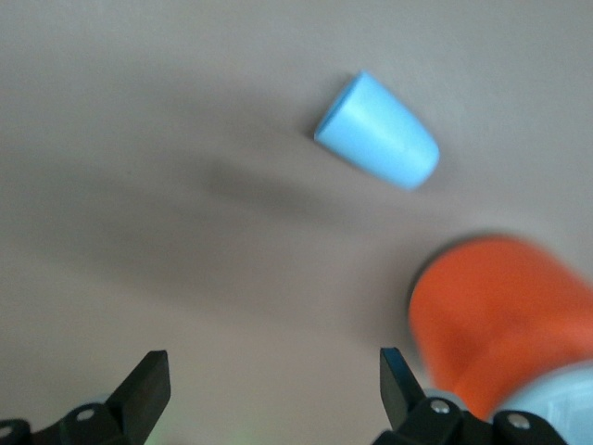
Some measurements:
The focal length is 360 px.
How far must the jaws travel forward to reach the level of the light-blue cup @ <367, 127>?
approximately 6.4 in
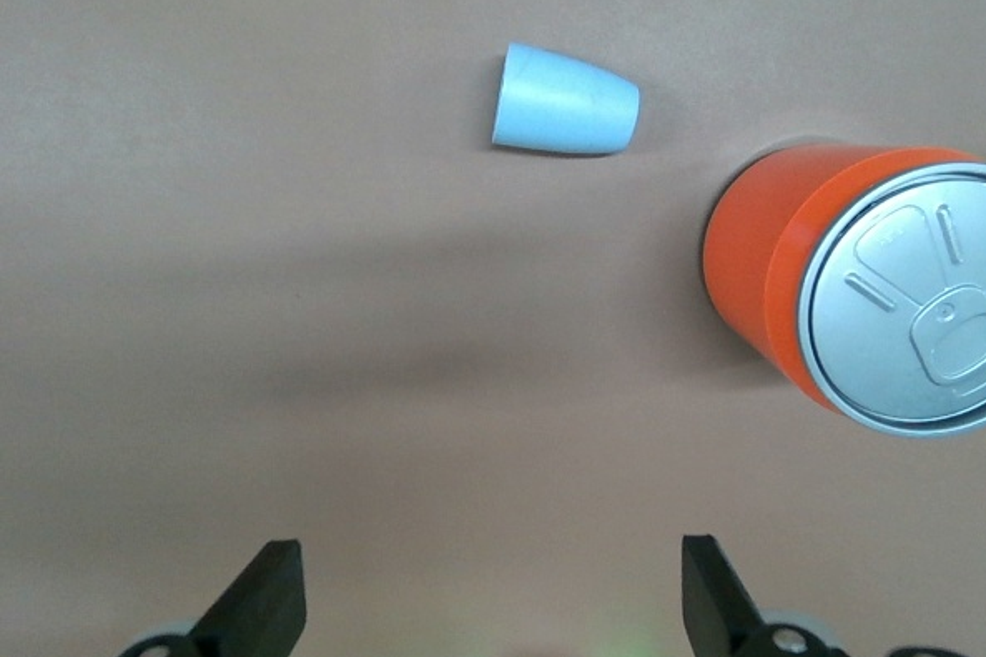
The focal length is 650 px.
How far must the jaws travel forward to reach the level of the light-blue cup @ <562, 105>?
approximately 13.4 in
